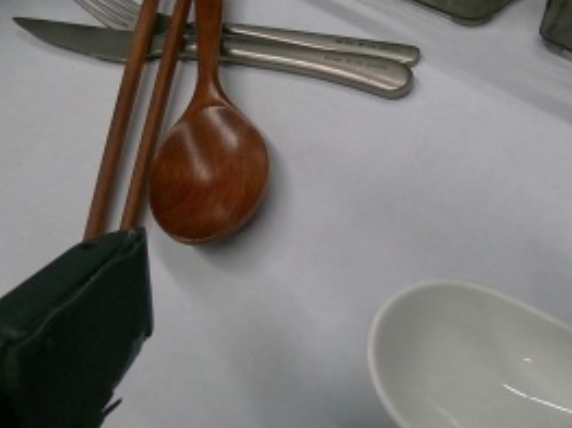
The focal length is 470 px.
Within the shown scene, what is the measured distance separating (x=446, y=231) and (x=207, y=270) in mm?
77

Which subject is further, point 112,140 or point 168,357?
point 112,140

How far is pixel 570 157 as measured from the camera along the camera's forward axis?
0.151m

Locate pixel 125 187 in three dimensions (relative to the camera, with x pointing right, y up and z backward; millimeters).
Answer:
(-61, 10, -185)

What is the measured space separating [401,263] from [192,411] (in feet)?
0.234

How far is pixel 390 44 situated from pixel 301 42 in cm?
4.1

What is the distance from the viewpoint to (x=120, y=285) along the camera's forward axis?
7.0cm

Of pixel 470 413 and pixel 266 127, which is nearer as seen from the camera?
pixel 470 413

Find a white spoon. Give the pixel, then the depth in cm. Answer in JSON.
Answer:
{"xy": [505, 381], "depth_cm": 10.9}

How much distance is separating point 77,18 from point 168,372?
0.760 ft

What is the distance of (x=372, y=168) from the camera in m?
0.166

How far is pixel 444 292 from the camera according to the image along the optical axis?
0.115m

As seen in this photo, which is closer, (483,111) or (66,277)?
(66,277)

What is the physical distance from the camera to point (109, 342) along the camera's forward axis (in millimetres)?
68

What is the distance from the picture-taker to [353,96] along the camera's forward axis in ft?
0.627

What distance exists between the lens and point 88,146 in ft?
0.677

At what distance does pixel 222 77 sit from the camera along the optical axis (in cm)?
21.7

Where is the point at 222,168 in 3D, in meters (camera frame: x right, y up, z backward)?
(-0.021, 0.015, -0.162)
